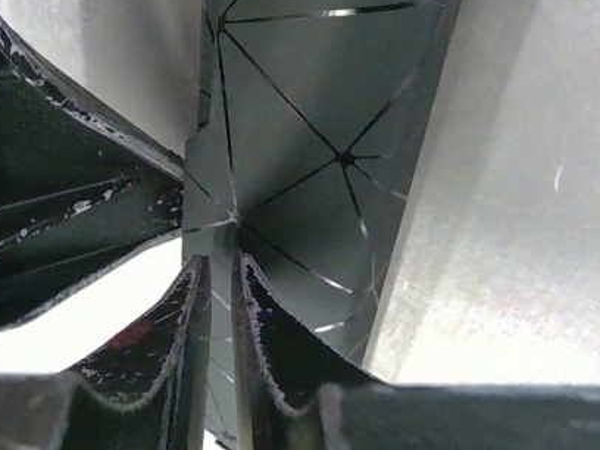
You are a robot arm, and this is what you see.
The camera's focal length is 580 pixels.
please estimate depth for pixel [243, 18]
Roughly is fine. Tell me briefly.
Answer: I'd estimate 118 mm.
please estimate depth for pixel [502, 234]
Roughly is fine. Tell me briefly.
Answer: I'd estimate 157 mm.
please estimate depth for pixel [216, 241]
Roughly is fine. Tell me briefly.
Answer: I'd estimate 154 mm.
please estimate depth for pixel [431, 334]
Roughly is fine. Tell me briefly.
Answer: I'd estimate 182 mm.
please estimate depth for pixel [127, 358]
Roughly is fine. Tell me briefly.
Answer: I'd estimate 82 mm.
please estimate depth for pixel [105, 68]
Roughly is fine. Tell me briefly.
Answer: I'd estimate 178 mm.
